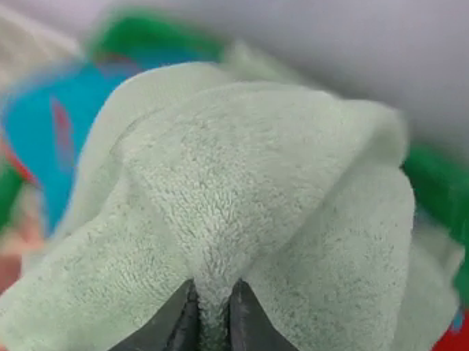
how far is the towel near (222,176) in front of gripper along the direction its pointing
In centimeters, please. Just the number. 2.5
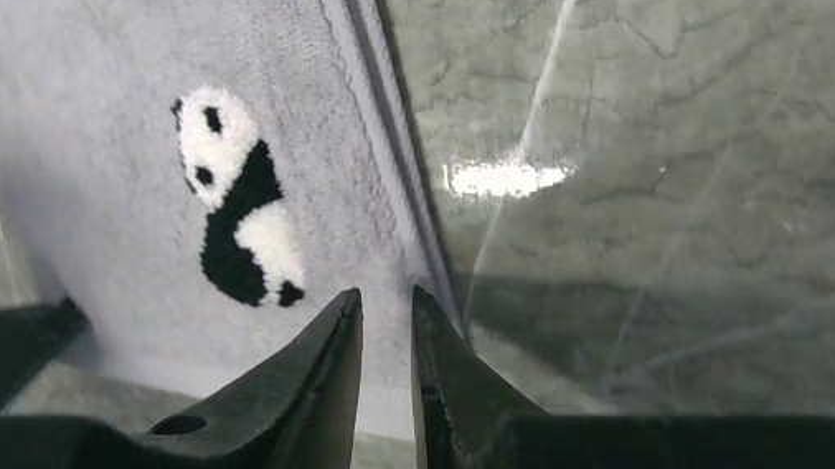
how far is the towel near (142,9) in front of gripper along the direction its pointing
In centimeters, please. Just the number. 8.8
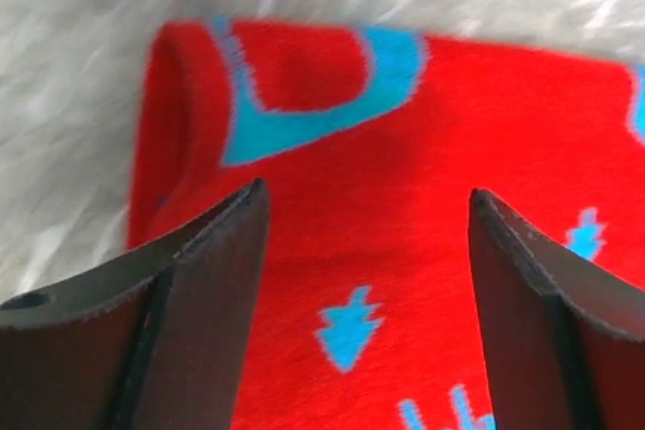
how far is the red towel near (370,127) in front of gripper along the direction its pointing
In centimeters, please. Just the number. 3.6
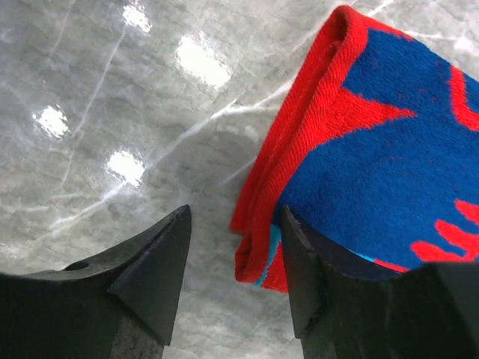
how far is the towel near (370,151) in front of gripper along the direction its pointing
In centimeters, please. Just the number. 2.1
